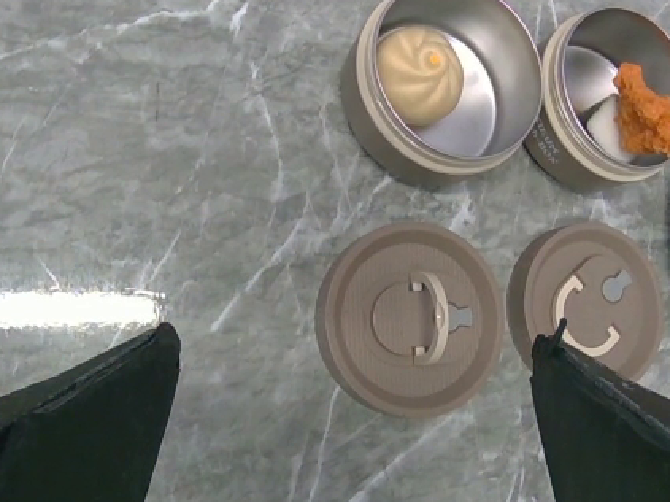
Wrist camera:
Looking from the camera, where would a wedge on the beige bun stop it from drifting sideways into the orange chunk, left or right? Answer: right
To put the orange chunk dead centre, is aiming the camera a bit more to the right the correct fix? Answer: yes
